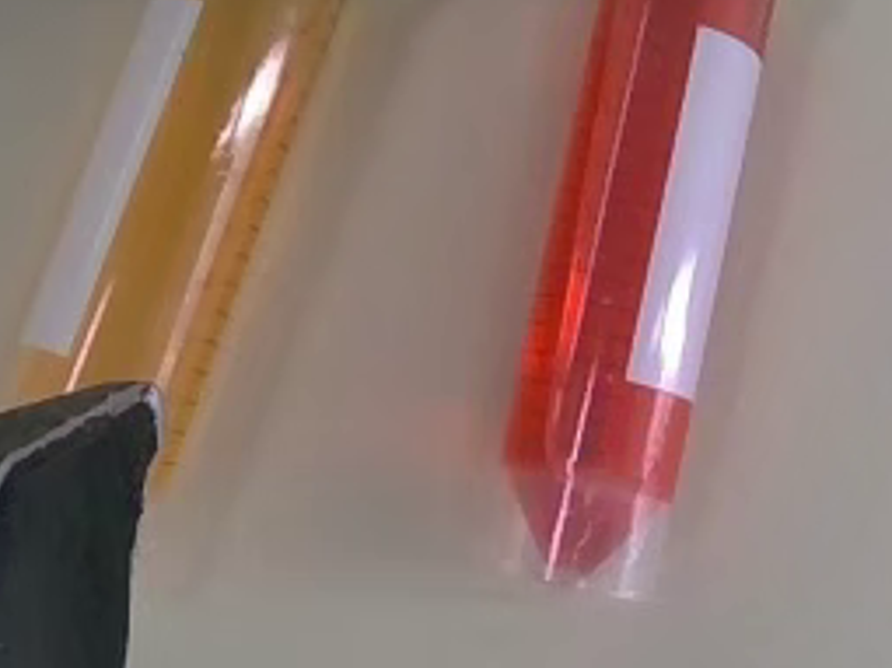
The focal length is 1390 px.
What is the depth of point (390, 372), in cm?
22.3
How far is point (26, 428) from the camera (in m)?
0.085
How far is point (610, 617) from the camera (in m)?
0.219
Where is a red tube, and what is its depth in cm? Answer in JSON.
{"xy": [655, 141], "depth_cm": 21.3}
